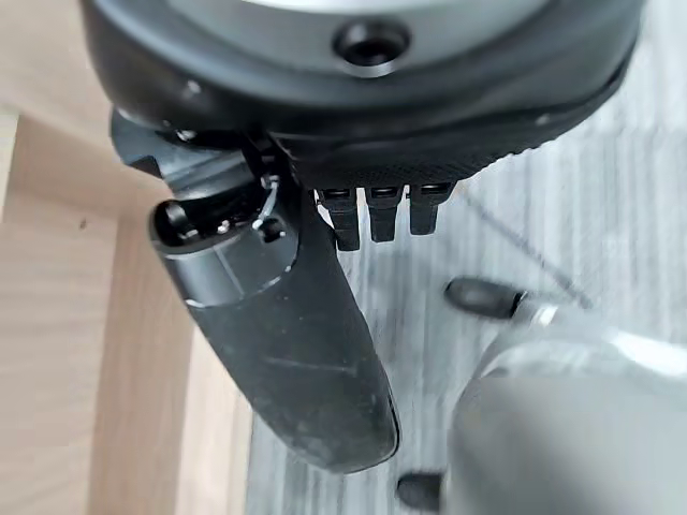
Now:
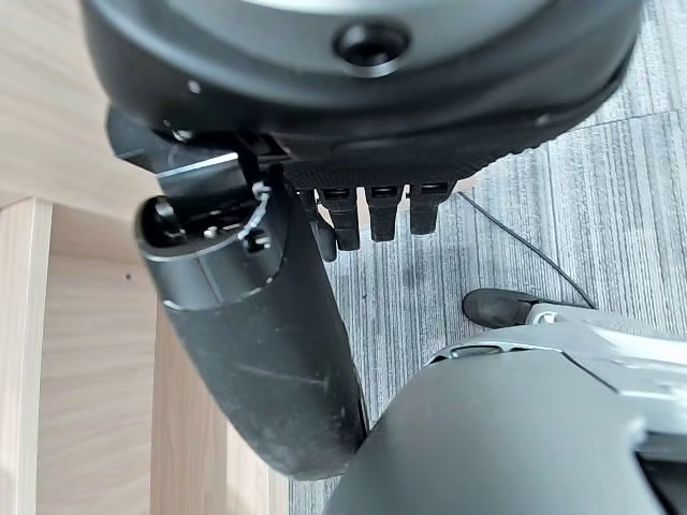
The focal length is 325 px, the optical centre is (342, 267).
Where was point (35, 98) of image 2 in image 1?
out of view
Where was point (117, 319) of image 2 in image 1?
[67, 270]
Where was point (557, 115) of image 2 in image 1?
on the gripper
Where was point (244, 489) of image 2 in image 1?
[200, 464]
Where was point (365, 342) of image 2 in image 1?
hidden
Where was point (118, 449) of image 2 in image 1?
[56, 415]
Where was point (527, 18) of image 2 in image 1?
on the gripper
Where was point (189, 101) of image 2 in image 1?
on the gripper
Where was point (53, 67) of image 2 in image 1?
out of view
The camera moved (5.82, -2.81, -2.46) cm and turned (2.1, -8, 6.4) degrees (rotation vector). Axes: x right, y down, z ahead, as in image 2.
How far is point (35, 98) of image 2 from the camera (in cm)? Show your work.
Same point in image 1: out of view, so can't triangulate
Depth ≈ 22.6 cm
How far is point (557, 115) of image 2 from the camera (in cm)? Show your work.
Same point in image 1: it moves with the camera, so can't triangulate
Depth ≈ 5.4 cm
